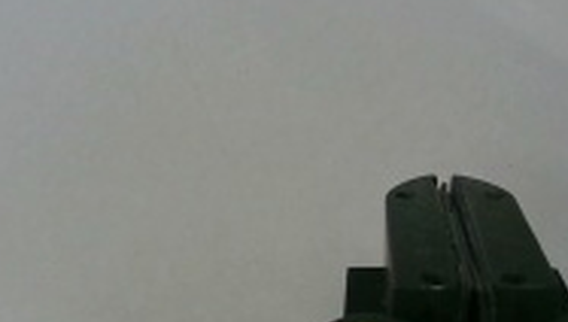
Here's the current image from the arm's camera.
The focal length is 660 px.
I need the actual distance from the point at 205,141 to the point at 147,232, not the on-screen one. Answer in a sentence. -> They're about 0.030 m apart.
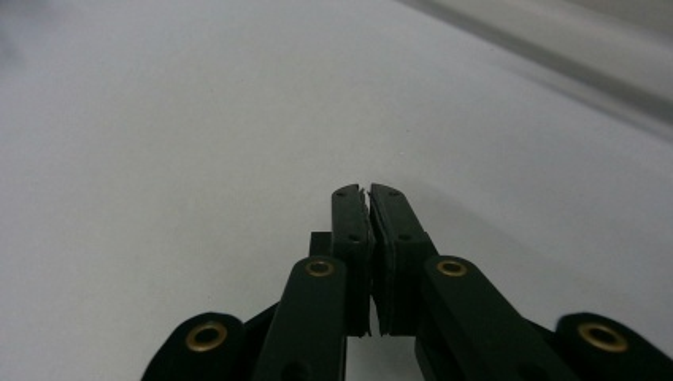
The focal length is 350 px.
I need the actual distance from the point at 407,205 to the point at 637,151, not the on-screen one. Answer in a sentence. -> They're about 0.083 m apart.
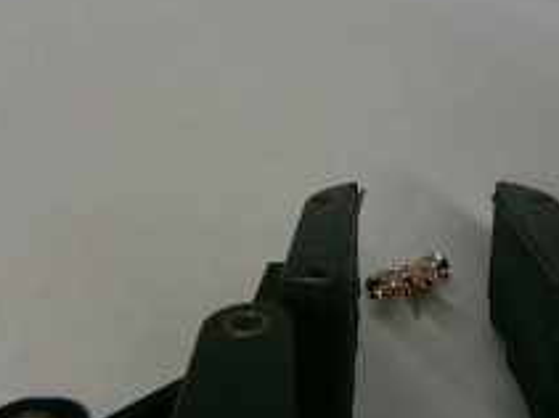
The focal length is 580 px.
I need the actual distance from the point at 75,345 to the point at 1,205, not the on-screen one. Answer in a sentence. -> They're about 0.046 m apart.
